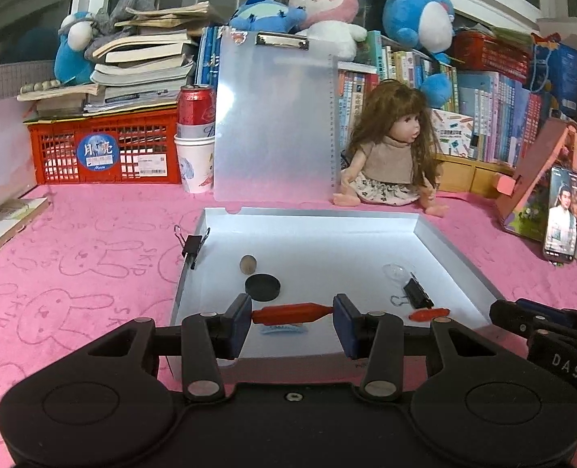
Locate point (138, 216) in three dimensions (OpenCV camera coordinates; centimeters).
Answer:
(-22.5, -2.6, 41.6)

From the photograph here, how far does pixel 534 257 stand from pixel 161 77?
736 millimetres

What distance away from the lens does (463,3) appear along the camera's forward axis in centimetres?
55.6

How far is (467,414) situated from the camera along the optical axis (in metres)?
0.045

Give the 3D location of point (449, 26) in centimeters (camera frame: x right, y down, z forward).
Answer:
(39.0, -50.3, 52.5)

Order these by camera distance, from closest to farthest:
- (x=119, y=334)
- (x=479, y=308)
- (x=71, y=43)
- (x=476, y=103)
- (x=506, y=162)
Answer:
(x=119, y=334), (x=479, y=308), (x=71, y=43), (x=476, y=103), (x=506, y=162)

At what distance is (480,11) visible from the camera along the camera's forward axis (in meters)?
0.564

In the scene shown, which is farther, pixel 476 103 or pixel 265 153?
pixel 476 103

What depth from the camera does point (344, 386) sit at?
0.202ft

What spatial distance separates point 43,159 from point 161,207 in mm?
377

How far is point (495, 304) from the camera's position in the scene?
184 mm

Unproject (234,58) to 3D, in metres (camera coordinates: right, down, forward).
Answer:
(-0.098, -0.314, 0.471)

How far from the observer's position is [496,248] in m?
0.418

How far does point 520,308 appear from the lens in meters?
0.163

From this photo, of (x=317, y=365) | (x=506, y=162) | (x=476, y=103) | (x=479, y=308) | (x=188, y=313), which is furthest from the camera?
(x=506, y=162)

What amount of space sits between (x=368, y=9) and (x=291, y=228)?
2.126ft

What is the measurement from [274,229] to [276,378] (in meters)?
0.223

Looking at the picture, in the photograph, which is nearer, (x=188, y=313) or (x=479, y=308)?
(x=188, y=313)

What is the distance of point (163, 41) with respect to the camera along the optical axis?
423mm

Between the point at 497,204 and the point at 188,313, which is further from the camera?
the point at 497,204

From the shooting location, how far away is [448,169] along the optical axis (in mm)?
602

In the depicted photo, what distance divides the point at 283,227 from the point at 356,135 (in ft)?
0.837

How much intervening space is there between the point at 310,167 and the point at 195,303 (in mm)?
345
